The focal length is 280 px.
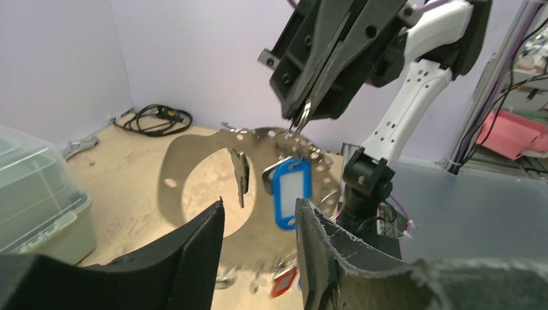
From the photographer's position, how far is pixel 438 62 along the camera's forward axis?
0.461 metres

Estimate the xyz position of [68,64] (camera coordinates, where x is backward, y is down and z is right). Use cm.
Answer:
(-70.7, -23.8, -54.2)

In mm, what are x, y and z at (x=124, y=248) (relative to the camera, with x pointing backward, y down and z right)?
(-484, 160, -271)

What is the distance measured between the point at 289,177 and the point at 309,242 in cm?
5.2

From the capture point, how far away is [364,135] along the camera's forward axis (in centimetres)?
81.5

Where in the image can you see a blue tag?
(290,194)

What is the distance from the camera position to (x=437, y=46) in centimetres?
44.2

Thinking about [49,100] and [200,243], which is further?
[49,100]

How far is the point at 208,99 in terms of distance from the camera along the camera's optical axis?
2.899ft

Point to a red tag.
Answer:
[282,284]

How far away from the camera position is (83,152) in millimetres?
711

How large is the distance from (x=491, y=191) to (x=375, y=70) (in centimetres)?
62.6

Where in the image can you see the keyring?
(187, 143)

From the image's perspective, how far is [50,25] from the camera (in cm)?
64.7

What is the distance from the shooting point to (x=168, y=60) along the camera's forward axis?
0.848m

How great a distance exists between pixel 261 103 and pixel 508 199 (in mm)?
697

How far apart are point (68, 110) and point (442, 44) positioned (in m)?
0.875

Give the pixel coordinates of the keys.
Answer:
(242, 177)

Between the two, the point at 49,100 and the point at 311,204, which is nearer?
the point at 311,204

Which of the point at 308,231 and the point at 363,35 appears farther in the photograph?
the point at 363,35

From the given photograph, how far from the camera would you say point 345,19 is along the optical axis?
0.549ft

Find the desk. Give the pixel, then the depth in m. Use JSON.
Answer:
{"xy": [123, 194], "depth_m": 0.598}
